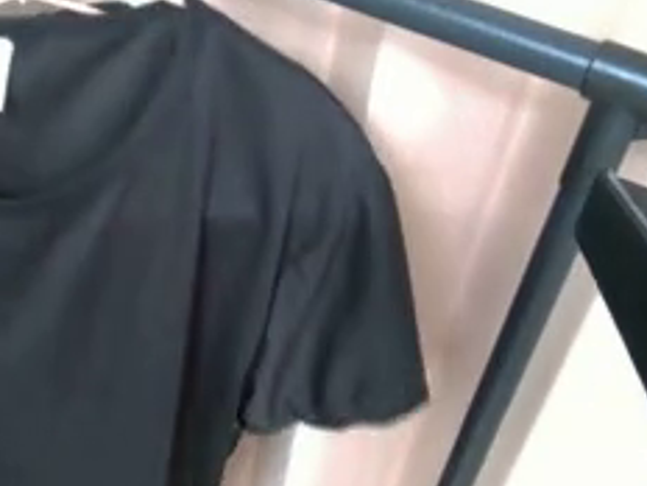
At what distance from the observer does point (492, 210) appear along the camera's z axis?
0.656 m

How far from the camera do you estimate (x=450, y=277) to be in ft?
2.317

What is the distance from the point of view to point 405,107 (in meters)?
0.644

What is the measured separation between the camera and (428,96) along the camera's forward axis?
24.84 inches

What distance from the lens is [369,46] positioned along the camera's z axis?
635mm

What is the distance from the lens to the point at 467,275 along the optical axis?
0.698m

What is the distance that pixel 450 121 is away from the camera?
0.633 m

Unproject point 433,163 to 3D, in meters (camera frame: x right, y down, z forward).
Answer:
(0.074, -0.057, 0.658)

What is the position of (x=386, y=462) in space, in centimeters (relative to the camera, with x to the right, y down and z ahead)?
(5.5, 20.7, 86.6)

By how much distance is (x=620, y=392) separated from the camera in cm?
69.0

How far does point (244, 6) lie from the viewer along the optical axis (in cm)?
66.1
